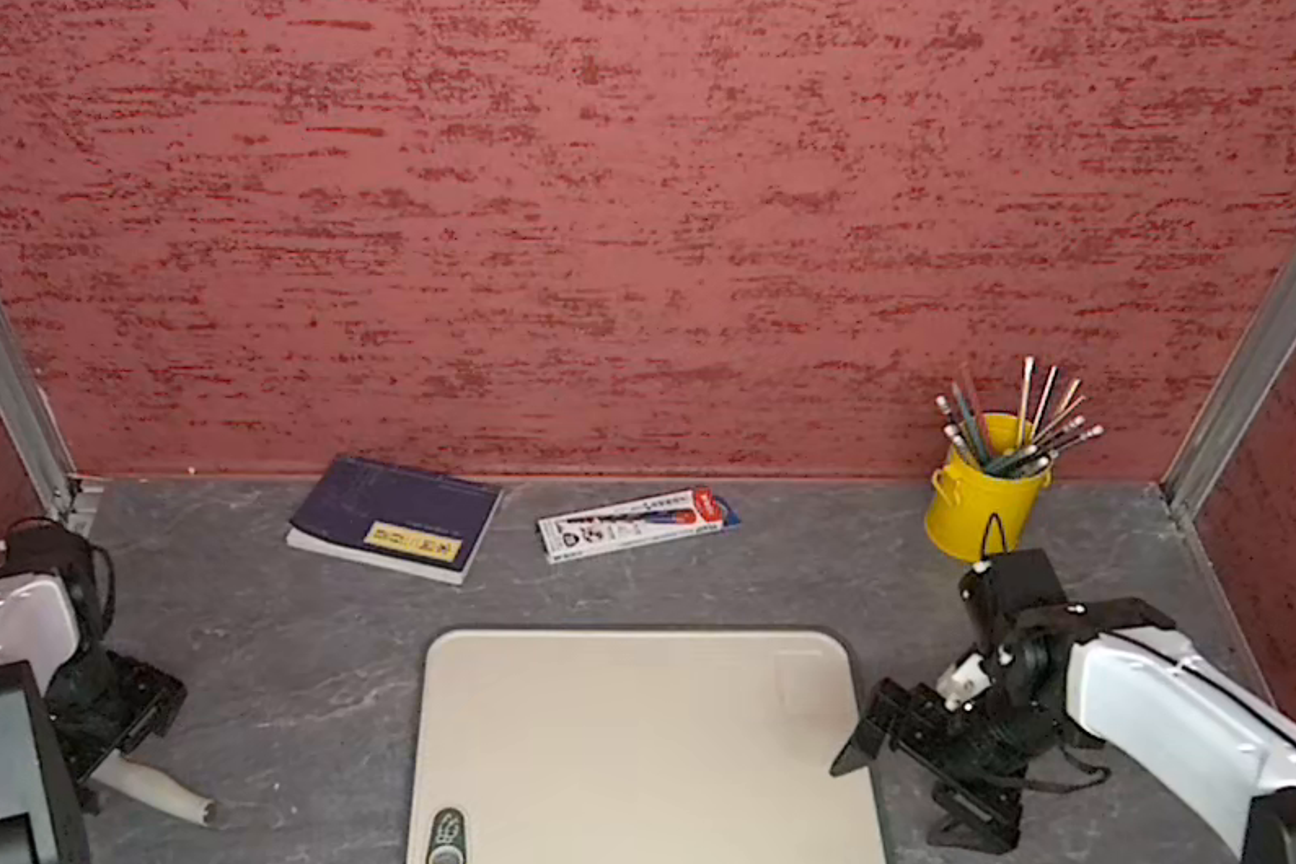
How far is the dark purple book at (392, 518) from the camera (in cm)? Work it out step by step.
Physical size ≈ 18.9 cm
Opposite edges: (305, 496), (479, 539)
Size in the image = √((479 - 305)² + (539 - 496)²) = 179 px
Focal length ≈ 1180 px
Distance from the camera = focal length × physical size / size in the image = 1180 × 18.9 / 179 = 124.6 cm
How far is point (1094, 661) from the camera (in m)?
0.664
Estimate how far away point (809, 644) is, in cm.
110.4
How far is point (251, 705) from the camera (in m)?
1.057
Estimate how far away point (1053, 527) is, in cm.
120.4
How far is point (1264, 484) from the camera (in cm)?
115.1
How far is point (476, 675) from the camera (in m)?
1.082
